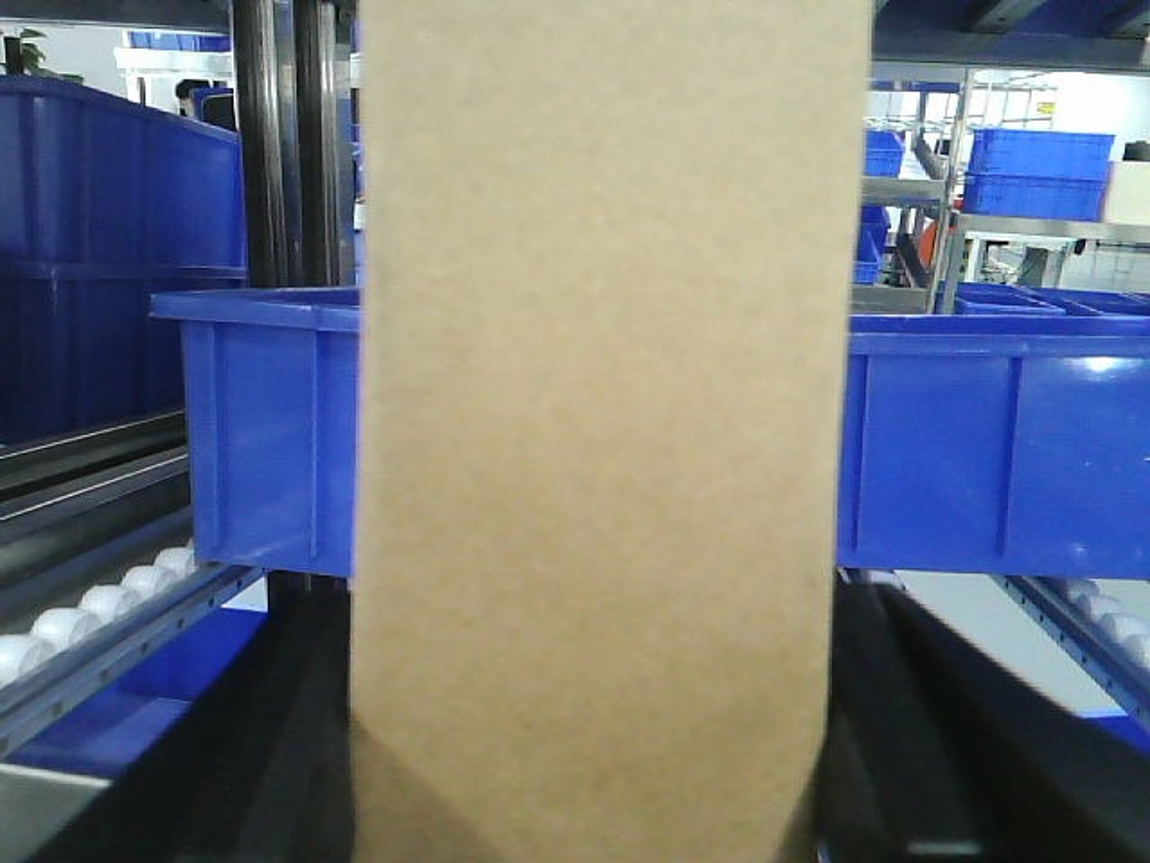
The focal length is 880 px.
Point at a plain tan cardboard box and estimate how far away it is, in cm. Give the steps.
Position in the image: (601, 450)
Edges: (361, 427), (839, 434)
Apparent size = √((839 - 361)² + (434 - 427)²) = 478 px
Real size ≈ 4.6 cm
Distance from the camera = focal length × real size / apparent size = 880 × 4.6 / 478 = 8.5 cm
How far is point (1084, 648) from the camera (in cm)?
58.6
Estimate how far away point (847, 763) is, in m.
0.081
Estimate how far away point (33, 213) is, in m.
0.767
